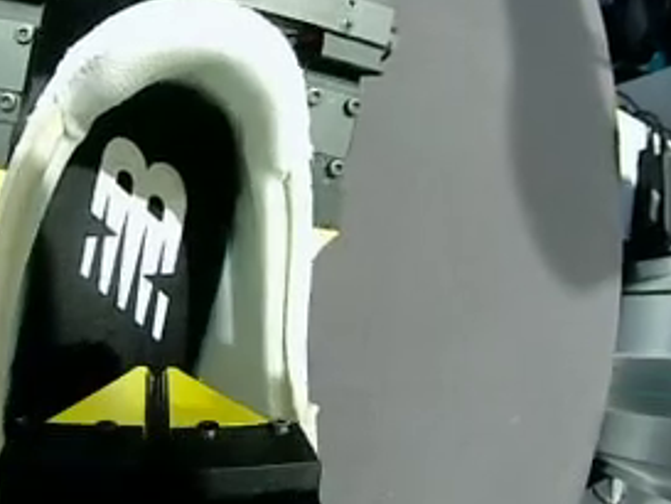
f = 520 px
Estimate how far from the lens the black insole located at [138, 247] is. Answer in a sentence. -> The black insole located at [138, 247] lies at roughly 0.149m from the camera.
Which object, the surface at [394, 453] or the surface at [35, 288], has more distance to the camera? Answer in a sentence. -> From the camera's viewpoint, the farther of the surface at [394, 453] and the surface at [35, 288] is the surface at [394, 453].
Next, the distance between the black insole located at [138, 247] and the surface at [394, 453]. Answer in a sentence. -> As the crow flies, the black insole located at [138, 247] to the surface at [394, 453] is 0.170m.
